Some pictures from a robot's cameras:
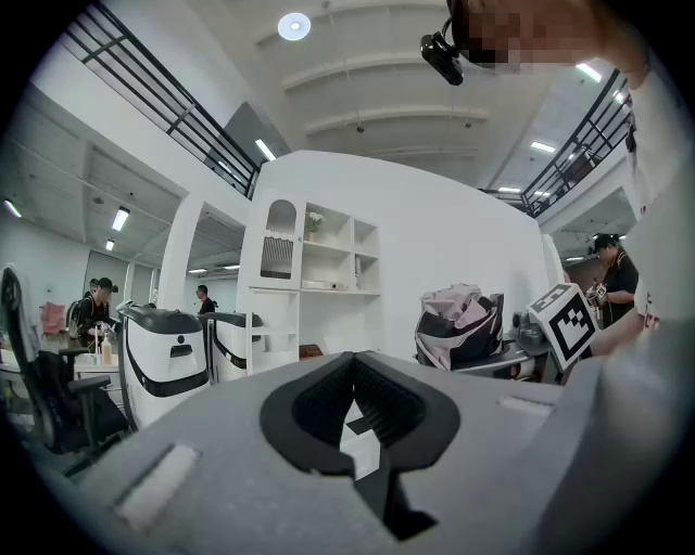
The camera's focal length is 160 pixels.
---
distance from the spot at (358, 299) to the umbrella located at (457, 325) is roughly one hundred forty-three centimetres
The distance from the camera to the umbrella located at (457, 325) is seventeen centimetres.
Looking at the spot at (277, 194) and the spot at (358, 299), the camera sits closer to the spot at (277, 194).
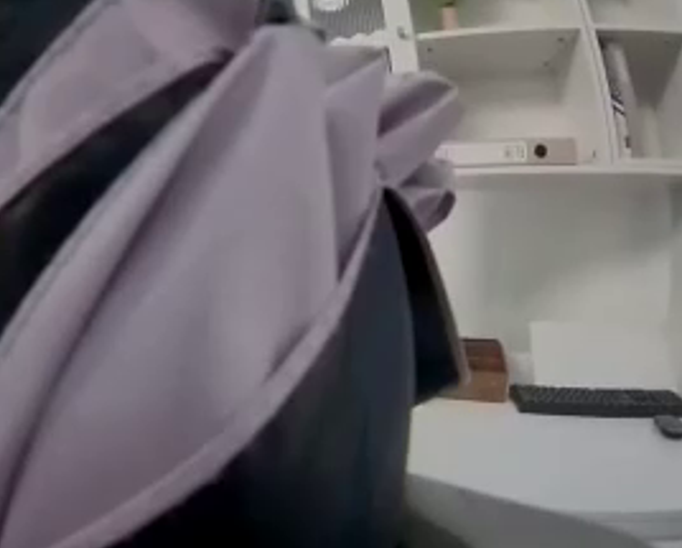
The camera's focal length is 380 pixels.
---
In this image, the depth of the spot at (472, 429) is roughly eighty centimetres.
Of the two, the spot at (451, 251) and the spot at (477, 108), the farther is the spot at (451, 251).
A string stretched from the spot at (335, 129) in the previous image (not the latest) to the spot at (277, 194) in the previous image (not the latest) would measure four hundred thirty-six centimetres.
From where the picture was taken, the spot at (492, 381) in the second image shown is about ninety-four centimetres away.
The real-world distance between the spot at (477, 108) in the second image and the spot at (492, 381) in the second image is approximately seventy centimetres.
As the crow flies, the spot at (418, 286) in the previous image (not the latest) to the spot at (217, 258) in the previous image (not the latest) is five hundred twenty-three centimetres.
